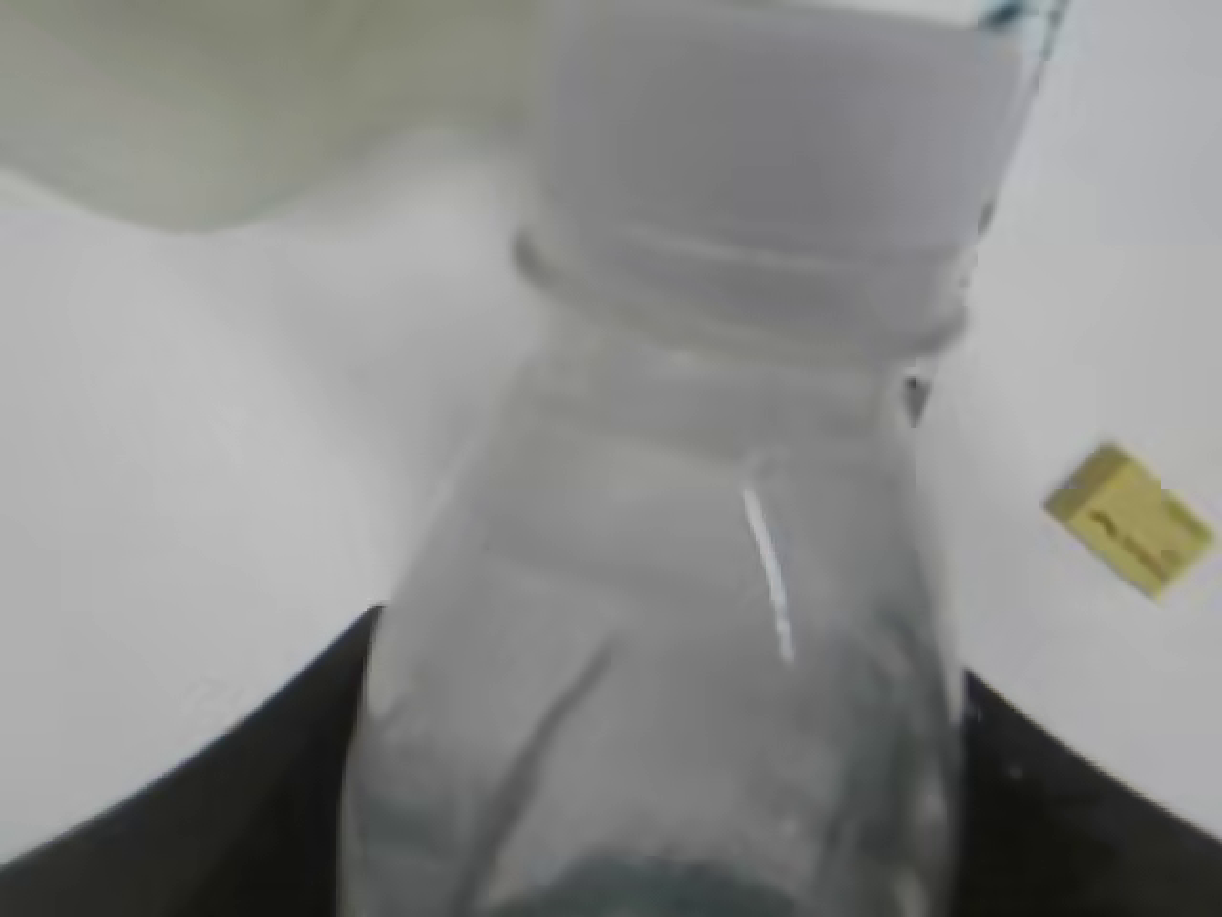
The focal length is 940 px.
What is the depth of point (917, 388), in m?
0.215
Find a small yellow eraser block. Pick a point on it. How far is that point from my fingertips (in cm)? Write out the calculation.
Where the fingertips would meet: at (632, 701), depth ≈ 12.0 cm
Small yellow eraser block: at (1114, 505), depth ≈ 21.7 cm
Forward = object depth − fingertip depth = 21.7 − 12.0 = 9.7 cm
Right of the fingertips ≈ 11.2 cm
Down from the fingertips ≈ -1.7 cm
Total distance = √(forward² + right² + down²) = √(9.7² + 11.2² + (-1.7)²) = 14.9 cm
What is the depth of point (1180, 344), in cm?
21.7
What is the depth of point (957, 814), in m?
0.086
